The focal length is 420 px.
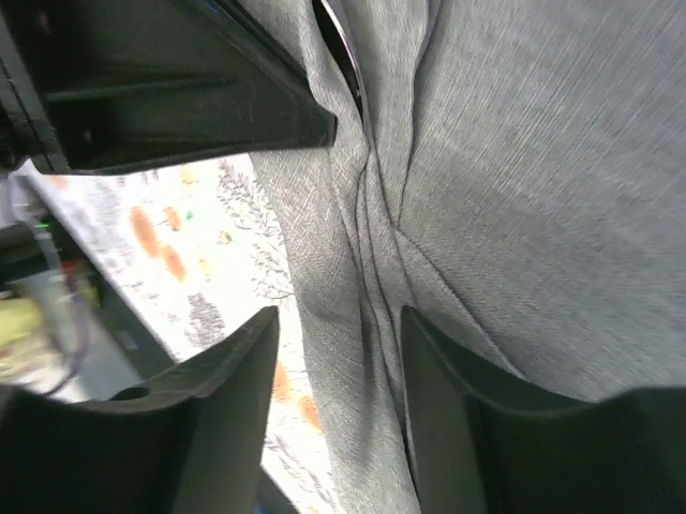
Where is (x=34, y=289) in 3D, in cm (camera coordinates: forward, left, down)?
(78.0, 57.9, 5.2)

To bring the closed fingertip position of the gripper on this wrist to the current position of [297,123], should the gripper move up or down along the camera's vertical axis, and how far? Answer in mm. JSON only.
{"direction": "up", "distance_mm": 63}

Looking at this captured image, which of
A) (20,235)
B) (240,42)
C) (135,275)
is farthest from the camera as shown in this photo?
(20,235)

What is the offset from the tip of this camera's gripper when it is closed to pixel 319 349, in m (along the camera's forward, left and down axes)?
(0.018, 0.008, 0.016)

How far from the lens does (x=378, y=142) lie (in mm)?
144

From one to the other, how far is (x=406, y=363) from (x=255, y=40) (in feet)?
0.34

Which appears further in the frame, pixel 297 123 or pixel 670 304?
pixel 297 123

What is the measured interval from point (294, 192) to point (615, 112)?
10.8 centimetres

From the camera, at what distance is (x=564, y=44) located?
0.325 feet

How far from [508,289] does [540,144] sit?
0.148ft

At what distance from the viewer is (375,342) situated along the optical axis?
16.4 cm

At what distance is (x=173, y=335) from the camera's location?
351 millimetres

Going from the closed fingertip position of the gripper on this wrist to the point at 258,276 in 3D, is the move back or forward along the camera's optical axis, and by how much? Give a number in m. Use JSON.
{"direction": "forward", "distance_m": 0.078}

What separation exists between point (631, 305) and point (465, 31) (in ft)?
0.28

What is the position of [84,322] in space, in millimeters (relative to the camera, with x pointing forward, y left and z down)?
(577, 359, 84)

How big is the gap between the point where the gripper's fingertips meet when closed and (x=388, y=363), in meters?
0.03

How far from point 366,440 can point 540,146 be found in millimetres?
130

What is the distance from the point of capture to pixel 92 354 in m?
0.62

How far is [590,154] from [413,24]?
2.40 inches

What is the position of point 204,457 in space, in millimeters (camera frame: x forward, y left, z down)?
(70, 23, 33)

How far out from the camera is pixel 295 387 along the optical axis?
0.24 meters

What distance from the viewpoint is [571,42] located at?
0.321ft

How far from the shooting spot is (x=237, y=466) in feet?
0.30

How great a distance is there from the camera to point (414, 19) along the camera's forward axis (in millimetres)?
119

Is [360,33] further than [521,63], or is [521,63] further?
[360,33]

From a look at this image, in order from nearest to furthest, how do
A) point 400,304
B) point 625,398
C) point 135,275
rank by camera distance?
point 625,398
point 400,304
point 135,275

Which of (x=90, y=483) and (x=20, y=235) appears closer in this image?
(x=90, y=483)
